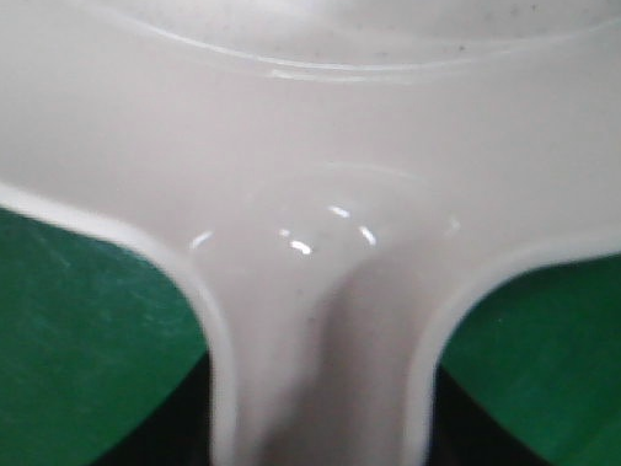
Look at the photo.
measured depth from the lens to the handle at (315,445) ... 9.8 cm.
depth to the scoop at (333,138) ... 11.5 cm.
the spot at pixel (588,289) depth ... 15.6 cm.
